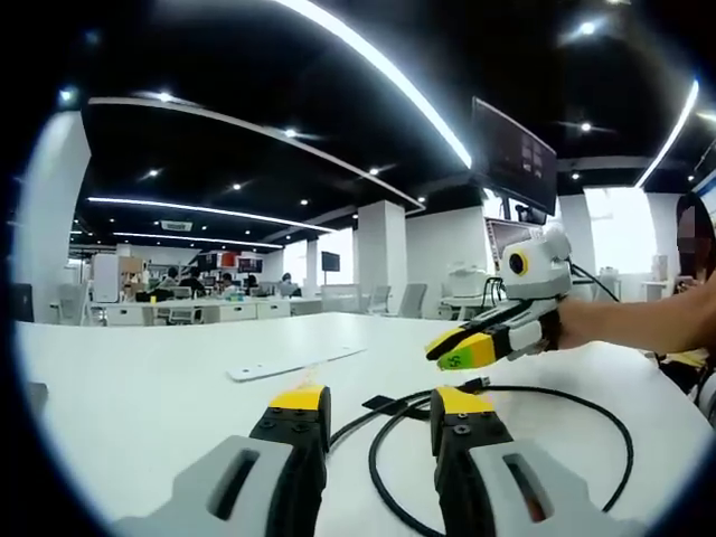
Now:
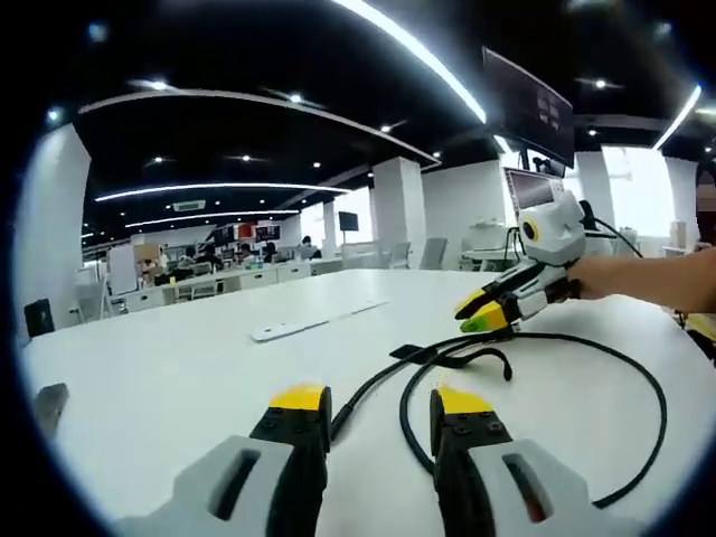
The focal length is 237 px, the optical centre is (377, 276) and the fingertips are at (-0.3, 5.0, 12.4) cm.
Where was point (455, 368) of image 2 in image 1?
[423, 420]
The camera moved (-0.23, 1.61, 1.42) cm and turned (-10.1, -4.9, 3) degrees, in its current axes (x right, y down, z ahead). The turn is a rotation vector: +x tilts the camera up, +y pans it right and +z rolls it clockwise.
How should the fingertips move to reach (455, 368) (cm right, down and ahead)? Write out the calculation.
In image 1: (423, 420)
Lens distortion: too large to triangulate
Depth by eye: about 20.7 cm
Right of the camera: about 7.6 cm
Down from the camera: about 8.9 cm
From the fingertips = (right, down, depth) - fingertips = (7.6, 8.9, 20.7) - (-0.3, 5.0, 12.4) = (7.9, 3.9, 8.3) cm
Is that point where the fingertips would close? no
